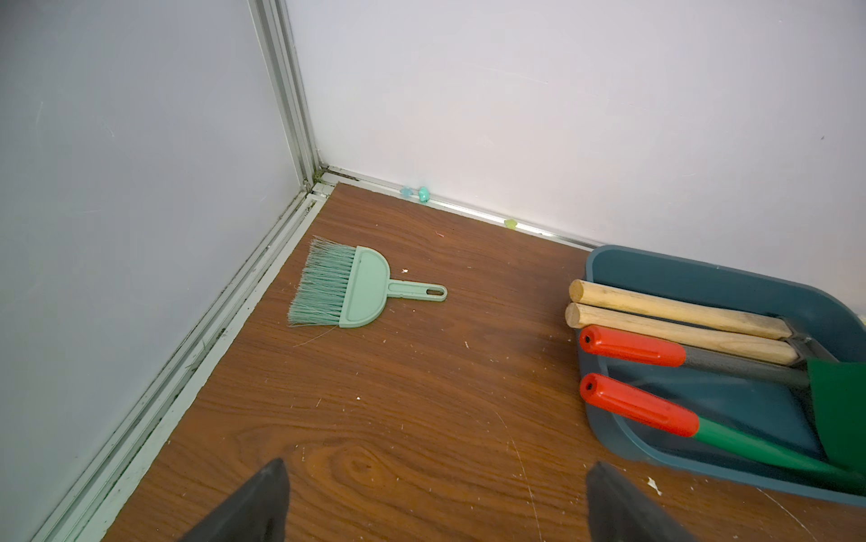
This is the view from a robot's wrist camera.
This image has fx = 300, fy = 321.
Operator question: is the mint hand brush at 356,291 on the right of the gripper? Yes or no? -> no
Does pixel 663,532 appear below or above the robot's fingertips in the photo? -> below
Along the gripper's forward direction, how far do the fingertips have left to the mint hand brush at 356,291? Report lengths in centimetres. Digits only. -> 29.4
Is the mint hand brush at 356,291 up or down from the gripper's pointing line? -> down
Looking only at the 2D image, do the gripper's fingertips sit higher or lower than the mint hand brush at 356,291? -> lower
